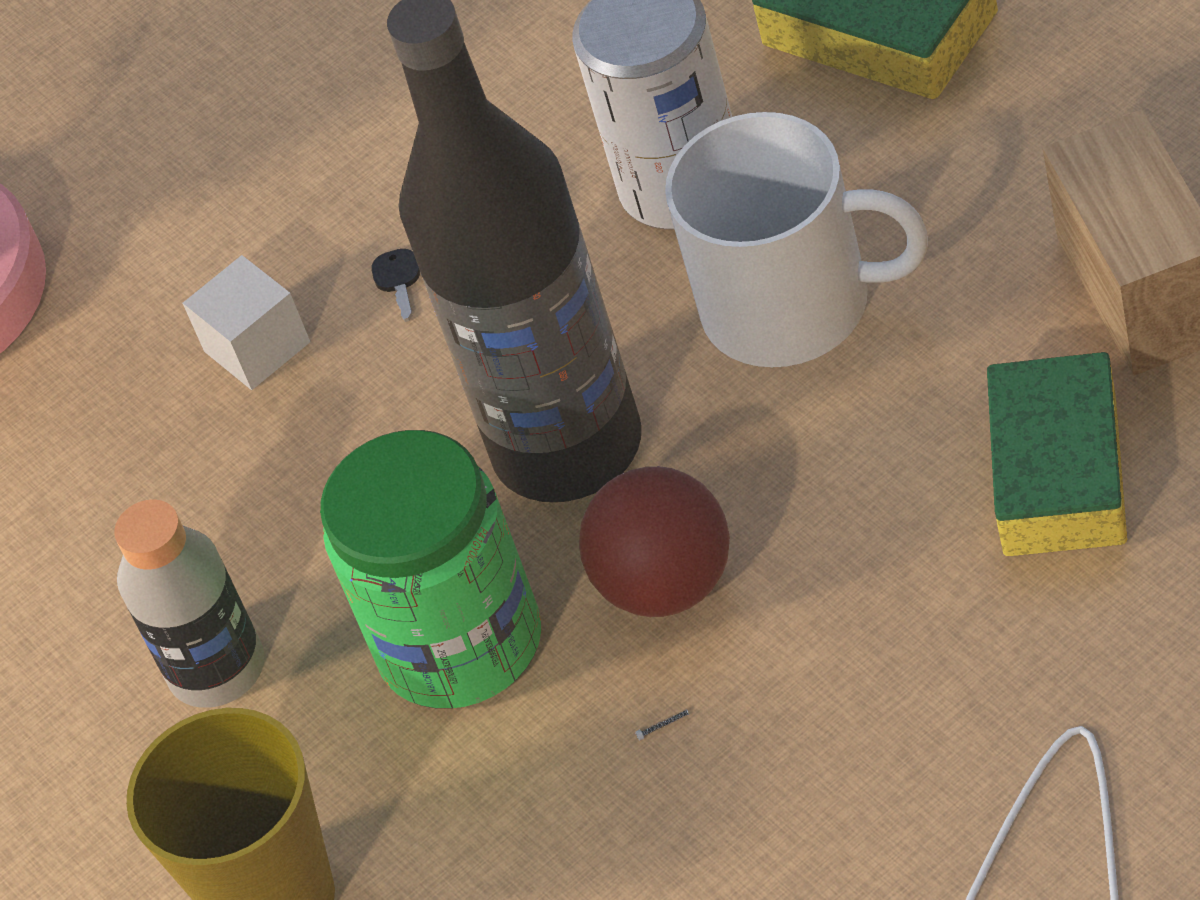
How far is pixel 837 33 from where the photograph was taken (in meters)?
1.98

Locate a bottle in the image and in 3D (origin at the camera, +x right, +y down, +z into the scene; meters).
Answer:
[509, 275], at (-0.041, -0.078, 1.736)

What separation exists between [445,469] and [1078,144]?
0.35m

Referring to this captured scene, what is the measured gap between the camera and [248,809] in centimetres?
175.5

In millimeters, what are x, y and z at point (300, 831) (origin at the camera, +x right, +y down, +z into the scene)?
(-130, 166, 1685)

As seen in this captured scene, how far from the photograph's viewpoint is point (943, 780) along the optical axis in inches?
68.12

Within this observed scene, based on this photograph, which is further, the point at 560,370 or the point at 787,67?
the point at 787,67

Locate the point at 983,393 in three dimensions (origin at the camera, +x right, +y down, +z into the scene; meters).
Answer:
(0.184, -0.027, 1.856)

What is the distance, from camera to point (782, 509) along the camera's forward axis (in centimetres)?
183.9

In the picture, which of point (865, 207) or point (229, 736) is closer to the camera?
point (229, 736)

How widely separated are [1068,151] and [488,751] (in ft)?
1.30

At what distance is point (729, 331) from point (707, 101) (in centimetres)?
11.5

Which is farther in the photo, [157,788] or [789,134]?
[789,134]

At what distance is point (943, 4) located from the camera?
1963 millimetres

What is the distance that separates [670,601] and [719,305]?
0.17 m

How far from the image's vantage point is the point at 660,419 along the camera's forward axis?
1886 millimetres

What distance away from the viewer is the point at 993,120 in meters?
1.96

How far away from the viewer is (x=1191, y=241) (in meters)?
1.80

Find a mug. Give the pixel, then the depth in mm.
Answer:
(790, 271), 1837 mm
